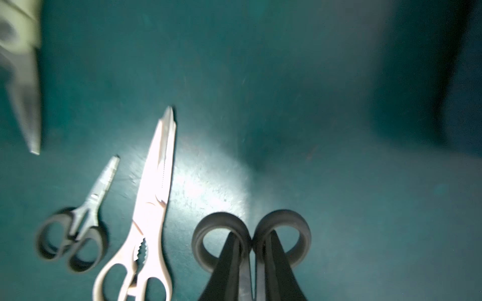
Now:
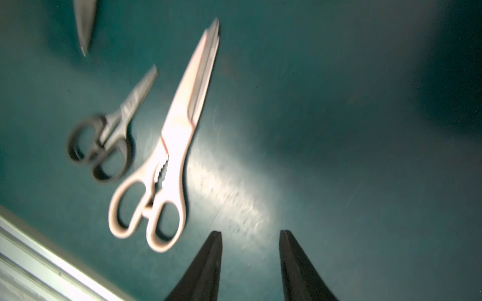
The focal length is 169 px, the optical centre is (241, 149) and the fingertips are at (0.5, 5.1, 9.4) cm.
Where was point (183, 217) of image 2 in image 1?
[169, 288]
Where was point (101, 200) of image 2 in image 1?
[82, 287]
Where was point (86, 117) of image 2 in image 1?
[50, 213]
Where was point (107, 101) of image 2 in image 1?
[70, 194]
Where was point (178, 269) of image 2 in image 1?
out of view
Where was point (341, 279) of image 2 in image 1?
out of view
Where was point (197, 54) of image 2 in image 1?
[156, 141]
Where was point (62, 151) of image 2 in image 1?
[32, 251]
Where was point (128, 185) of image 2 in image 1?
[108, 270]
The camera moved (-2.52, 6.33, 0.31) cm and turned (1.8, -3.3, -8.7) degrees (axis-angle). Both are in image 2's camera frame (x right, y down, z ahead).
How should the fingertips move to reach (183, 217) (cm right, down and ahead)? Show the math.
In image 1: (169, 288)
Lens distortion: small
Without the rotation = (169, 288) rotated by (-1.8, 3.3, 8.7) degrees = (158, 281)
Parallax in y = 281 - 217 = 64 px
Pixels from centre = 281 - 149 = 132 px
Depth = (focal length × move down - pixels from centre × move ahead) / parallax = (169 × 6.33 - 132 × 0.31) / 64 = (1069.77 - 40.92) / 64 = 1028.85 / 64 = 16.1 cm
Right of the camera ≈ -5.5 cm
Down from the camera ≈ 6.1 cm
From the fingertips = (right, down, depth) - fingertips = (-5.5, 6.1, 16.1) - (0.5, 5.1, 9.4) = (-6.0, 1.0, 6.7) cm
Is that point where the fingertips would close? no
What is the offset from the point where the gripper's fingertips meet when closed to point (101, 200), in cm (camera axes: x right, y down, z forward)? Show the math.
In image 1: (82, 287)
Lens distortion: small, but non-square pixels can throw off triangulation
Estimated depth ≈ 17.7 cm
Right of the camera ≈ -14.7 cm
Down from the camera ≈ 5.0 cm
From the fingertips = (right, down, depth) - fingertips = (-14.7, 5.0, 17.7) - (0.5, 5.1, 9.4) = (-15.2, -0.1, 8.3) cm
Is that point where the fingertips would close? no
